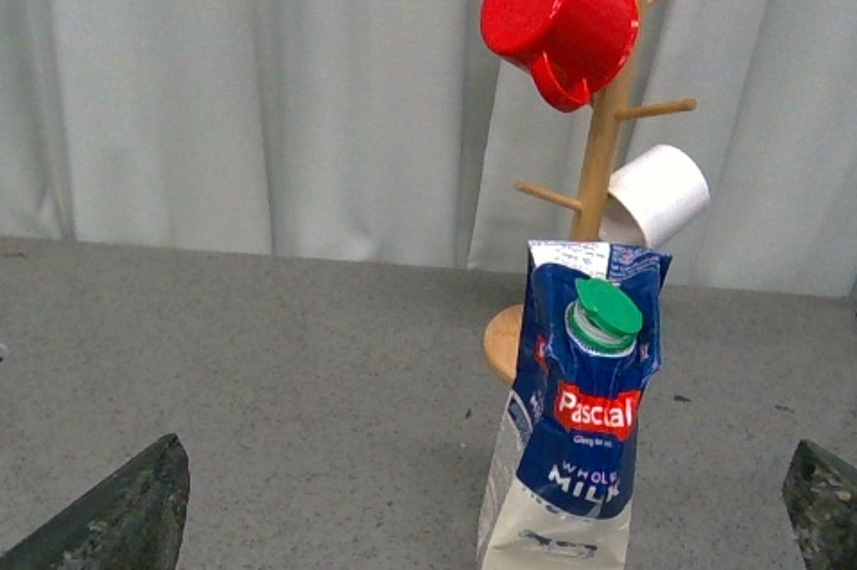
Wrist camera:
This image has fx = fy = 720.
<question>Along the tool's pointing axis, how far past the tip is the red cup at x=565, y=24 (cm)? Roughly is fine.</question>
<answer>35 centimeters</answer>
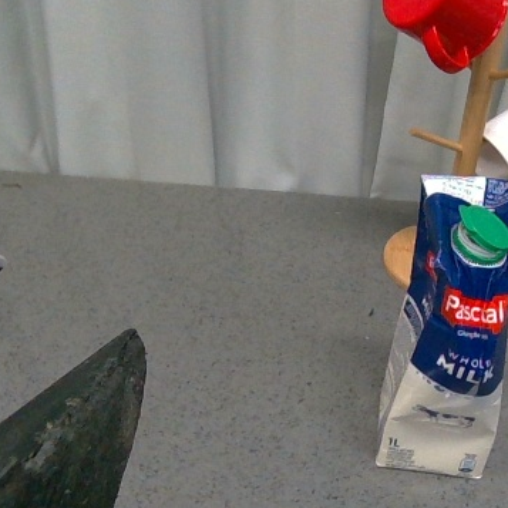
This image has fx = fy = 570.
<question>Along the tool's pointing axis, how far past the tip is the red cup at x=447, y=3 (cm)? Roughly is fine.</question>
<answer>35 centimeters</answer>
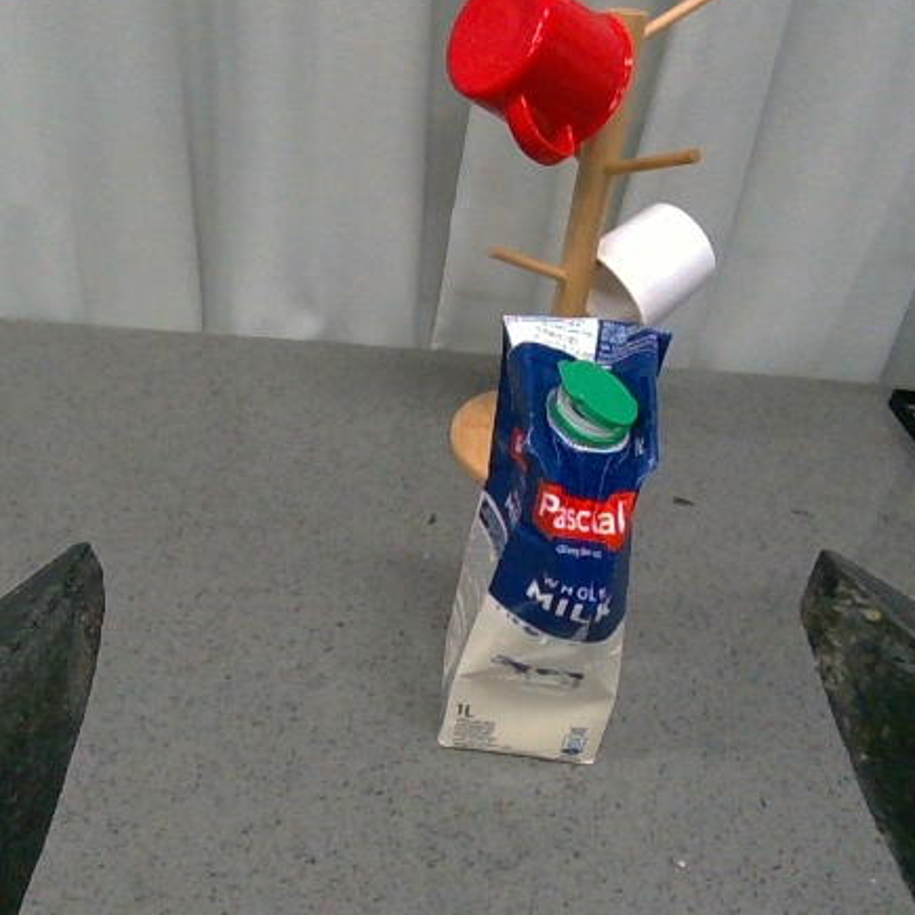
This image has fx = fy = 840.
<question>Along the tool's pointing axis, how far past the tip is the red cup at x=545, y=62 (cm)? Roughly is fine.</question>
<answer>35 centimeters</answer>
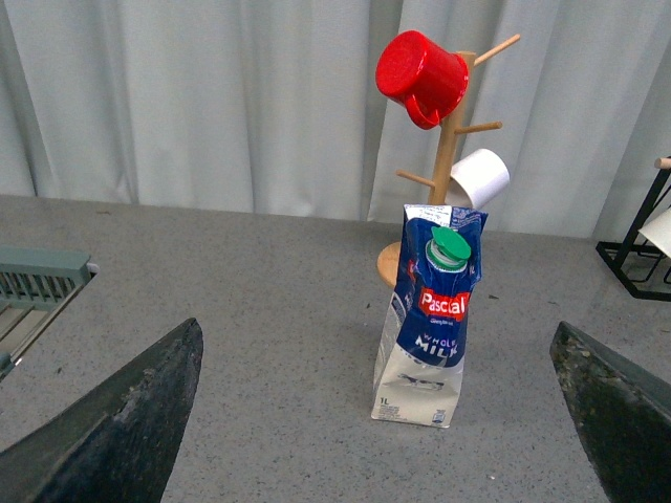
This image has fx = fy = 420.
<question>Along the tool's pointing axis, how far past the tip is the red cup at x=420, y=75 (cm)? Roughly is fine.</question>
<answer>35 centimeters</answer>
